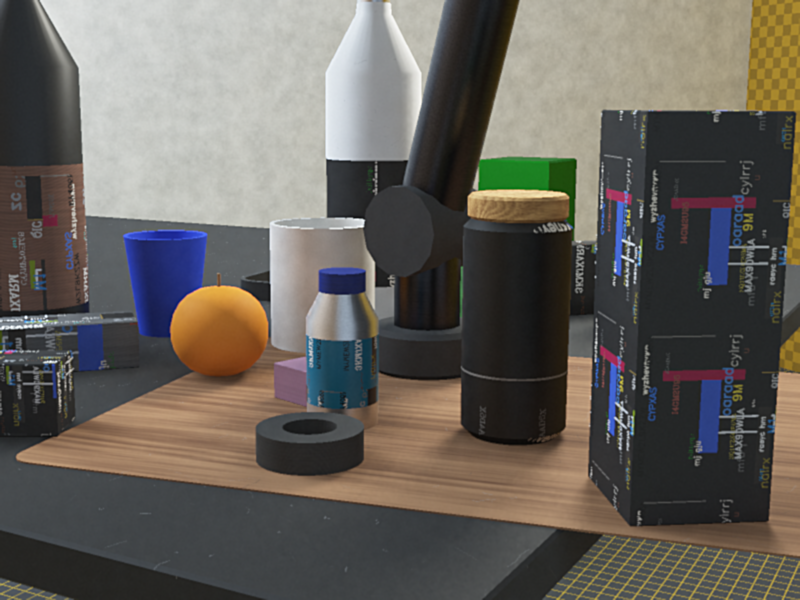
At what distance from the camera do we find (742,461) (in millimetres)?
539

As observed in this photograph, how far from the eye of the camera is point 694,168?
1.677ft

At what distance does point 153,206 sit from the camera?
3.584m

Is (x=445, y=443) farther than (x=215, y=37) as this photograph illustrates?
No

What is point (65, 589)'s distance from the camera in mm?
523

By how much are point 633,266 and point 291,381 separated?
0.305 meters

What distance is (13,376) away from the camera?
26.44 inches

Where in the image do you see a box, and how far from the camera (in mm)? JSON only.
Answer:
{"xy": [689, 312], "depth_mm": 523}

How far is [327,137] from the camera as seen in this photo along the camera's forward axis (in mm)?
1013

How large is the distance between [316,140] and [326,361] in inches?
125.23

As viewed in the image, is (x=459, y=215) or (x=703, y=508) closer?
(x=703, y=508)

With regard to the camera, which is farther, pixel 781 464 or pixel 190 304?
pixel 190 304

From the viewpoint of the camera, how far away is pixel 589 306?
109.4cm

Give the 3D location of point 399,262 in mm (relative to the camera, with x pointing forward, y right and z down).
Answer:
(820, 0, -28)

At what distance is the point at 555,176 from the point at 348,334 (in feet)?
5.870

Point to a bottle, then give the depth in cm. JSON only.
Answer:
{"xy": [343, 347], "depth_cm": 68.4}

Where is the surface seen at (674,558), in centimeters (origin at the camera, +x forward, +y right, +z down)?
(263.7, 65.7, 61.8)

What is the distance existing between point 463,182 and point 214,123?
2.937 meters

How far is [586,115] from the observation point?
14.091ft
